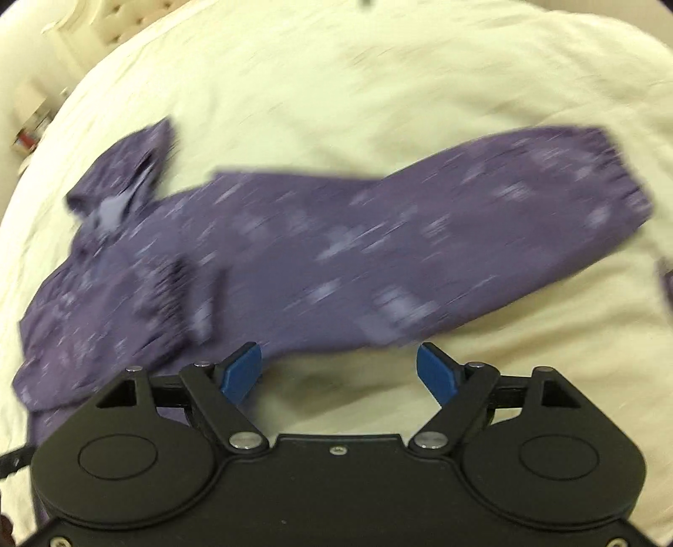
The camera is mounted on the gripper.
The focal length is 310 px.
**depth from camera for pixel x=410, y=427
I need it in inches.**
7.3 inches.

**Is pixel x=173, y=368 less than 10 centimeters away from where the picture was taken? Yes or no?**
No.

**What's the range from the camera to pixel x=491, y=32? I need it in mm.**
264 millimeters.

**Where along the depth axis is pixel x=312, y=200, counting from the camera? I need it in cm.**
23.9 centimeters.

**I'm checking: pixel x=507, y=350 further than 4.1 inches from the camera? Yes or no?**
Yes.

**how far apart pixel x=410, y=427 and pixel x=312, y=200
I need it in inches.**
7.1 inches.

